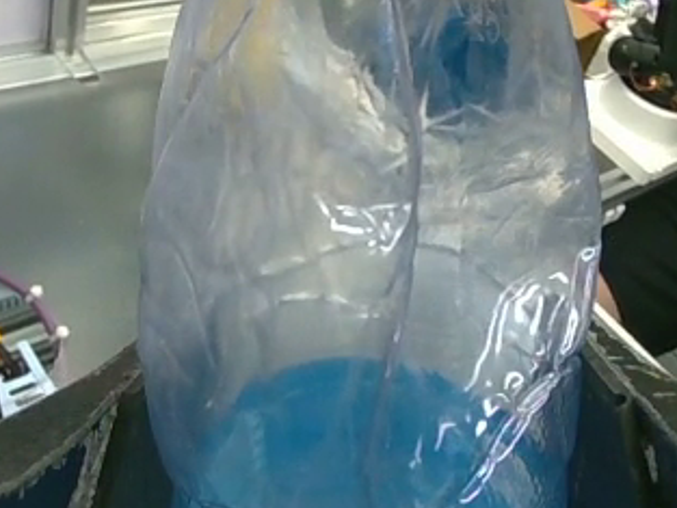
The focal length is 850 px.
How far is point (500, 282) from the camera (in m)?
0.09
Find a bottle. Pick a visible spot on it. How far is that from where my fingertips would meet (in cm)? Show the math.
Where the fingertips would meet: pixel (377, 305), depth: about 14.9 cm
Bottle: pixel (370, 208), depth: about 8.1 cm
Forward = object depth - fingertip depth = 8.1 - 14.9 = -6.8 cm
Right of the fingertips: about 0.0 cm
Down from the fingertips: about -1.8 cm
Total distance = sqrt(forward^2 + right^2 + down^2) = sqrt((-6.8)^2 + 0.0^2 + (-1.8)^2) = 7.0 cm
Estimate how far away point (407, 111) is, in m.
0.08
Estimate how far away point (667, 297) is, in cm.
93.5
